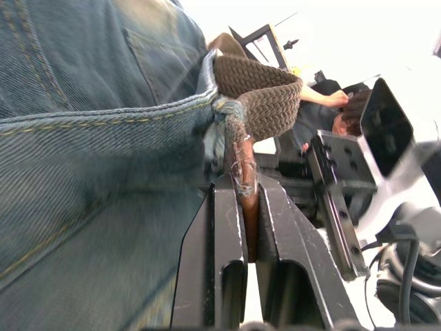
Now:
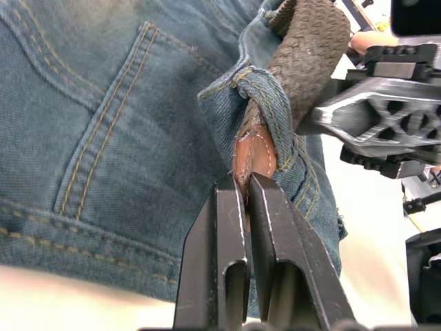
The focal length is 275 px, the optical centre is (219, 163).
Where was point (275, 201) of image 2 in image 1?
on the gripper
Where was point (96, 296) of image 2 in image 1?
out of view
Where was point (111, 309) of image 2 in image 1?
out of view
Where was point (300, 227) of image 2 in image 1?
on the gripper
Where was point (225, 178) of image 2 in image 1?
on the gripper
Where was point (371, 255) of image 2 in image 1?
out of view
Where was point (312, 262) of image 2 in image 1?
on the gripper
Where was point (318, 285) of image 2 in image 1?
on the gripper
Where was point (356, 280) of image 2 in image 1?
out of view
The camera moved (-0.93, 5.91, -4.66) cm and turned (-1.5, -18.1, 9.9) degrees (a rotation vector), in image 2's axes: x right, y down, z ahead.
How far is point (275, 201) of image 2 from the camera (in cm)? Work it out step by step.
Match in image 1: it moves with the camera, so can't triangulate
Depth ≈ 7.5 cm
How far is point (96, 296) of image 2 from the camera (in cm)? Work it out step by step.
Match in image 1: out of view, so can't triangulate
Depth ≈ 9.3 cm
